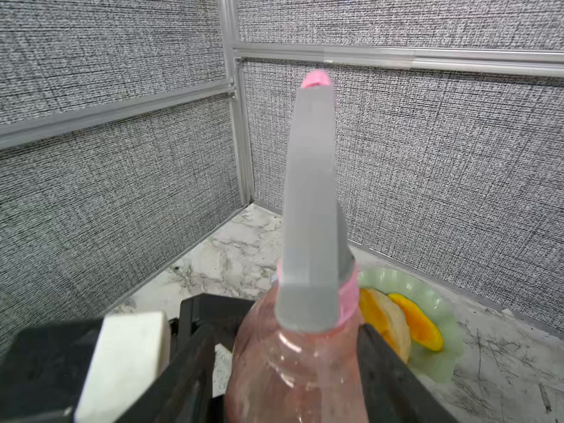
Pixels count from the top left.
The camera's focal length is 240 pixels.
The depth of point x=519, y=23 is 34.5 cm.
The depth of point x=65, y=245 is 52.2 cm.
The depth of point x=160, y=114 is 59.2 cm.
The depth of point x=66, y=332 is 8.5 cm.
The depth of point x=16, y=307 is 48.9 cm.
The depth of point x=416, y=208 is 58.7 cm.
